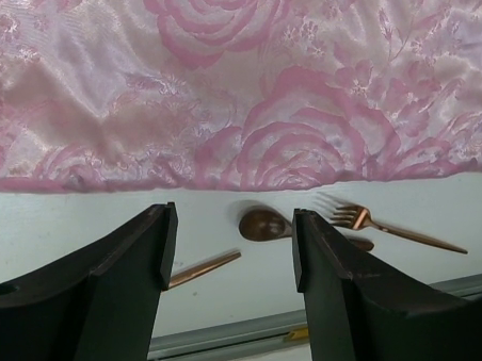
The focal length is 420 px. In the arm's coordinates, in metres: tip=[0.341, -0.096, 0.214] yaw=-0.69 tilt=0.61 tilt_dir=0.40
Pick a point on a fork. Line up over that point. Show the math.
Fork: pixel (349, 216)
Where the gripper would land: (165, 109)
Gap right in the image ~ 0.176 m
Gap up in the image ~ -0.123 m
Image right, in the arm's axes = (cos(yaw), sin(yaw)) = (cos(-0.69), sin(-0.69)) = (0.771, -0.637)
Image up, in the arm's axes = (-sin(yaw), cos(yaw)) = (0.637, 0.771)
Move = gap right * image right + gap up * image up = 0.176 * (0.771, -0.637) + (-0.123) * (0.637, 0.771) = (0.057, -0.207) m
Goal = tip + move = (0.341, -0.096) + (0.057, -0.207) = (0.398, -0.303) m
Length of the move = sqrt(0.057**2 + (-0.207)**2) = 0.215 m
Lined up already (within 0.02 m)? 0.215 >= 0.02, so no
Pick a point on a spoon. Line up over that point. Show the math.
Spoon: pixel (261, 225)
Where the gripper would land: (165, 109)
Gap right in the image ~ 0.079 m
Gap up in the image ~ -0.112 m
Image right, in the arm's axes = (cos(yaw), sin(yaw)) = (cos(-0.69), sin(-0.69)) = (0.771, -0.637)
Image up, in the arm's axes = (-sin(yaw), cos(yaw)) = (0.637, 0.771)
Move = gap right * image right + gap up * image up = 0.079 * (0.771, -0.637) + (-0.112) * (0.637, 0.771) = (-0.010, -0.137) m
Goal = tip + move = (0.341, -0.096) + (-0.010, -0.137) = (0.331, -0.233) m
Length of the move = sqrt((-0.010)**2 + (-0.137)**2) = 0.137 m
Lined up already (within 0.02 m)? 0.137 >= 0.02, so no
